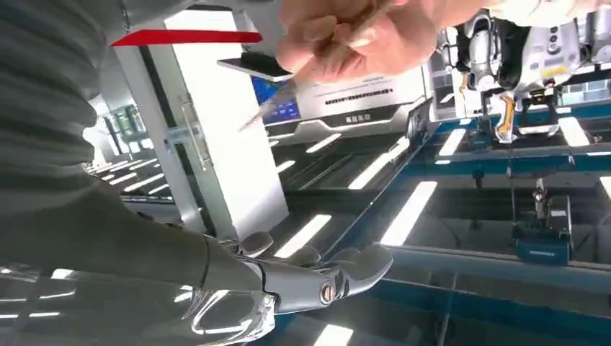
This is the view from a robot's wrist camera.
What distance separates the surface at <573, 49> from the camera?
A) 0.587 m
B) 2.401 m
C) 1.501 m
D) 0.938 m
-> C
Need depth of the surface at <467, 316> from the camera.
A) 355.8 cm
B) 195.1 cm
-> B
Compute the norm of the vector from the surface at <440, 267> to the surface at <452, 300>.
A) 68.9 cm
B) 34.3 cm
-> B
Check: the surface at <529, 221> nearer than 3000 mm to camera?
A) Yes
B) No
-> A
